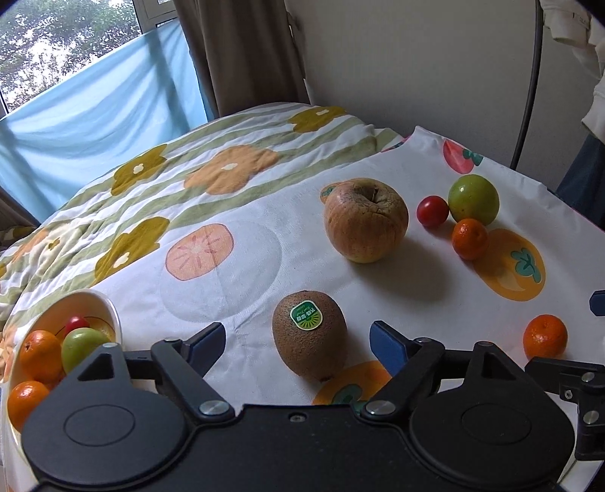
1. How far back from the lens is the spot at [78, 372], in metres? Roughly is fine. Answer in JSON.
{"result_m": 0.07}
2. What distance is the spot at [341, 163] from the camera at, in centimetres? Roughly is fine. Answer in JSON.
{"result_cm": 69}
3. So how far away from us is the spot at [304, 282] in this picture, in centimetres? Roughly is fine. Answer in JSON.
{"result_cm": 24}
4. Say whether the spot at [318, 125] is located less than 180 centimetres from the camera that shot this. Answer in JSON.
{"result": true}
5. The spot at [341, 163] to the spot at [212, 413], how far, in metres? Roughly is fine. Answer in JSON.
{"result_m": 0.71}
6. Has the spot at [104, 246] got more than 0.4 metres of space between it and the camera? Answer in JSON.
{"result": true}
